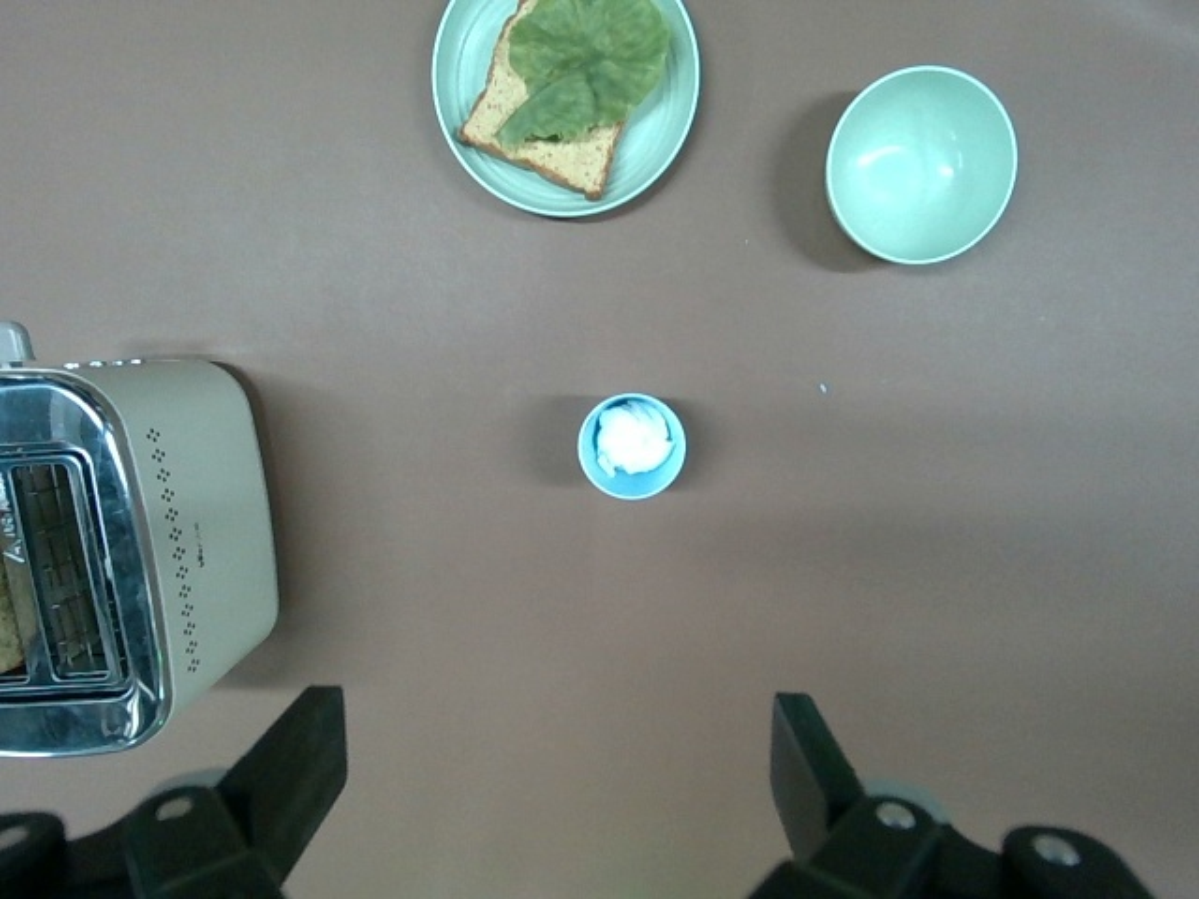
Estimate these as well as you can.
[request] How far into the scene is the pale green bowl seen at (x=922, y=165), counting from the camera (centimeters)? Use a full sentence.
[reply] The pale green bowl seen at (x=922, y=165) appears at a camera distance of 55 centimeters.
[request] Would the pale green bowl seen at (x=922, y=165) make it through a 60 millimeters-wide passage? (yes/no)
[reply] no
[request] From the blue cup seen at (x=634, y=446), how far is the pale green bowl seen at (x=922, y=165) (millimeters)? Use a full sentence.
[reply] The pale green bowl seen at (x=922, y=165) lies at a distance from the blue cup seen at (x=634, y=446) of about 308 millimeters.
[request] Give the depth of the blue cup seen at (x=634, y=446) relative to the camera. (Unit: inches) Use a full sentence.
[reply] The blue cup seen at (x=634, y=446) lies at roughly 23 inches from the camera.
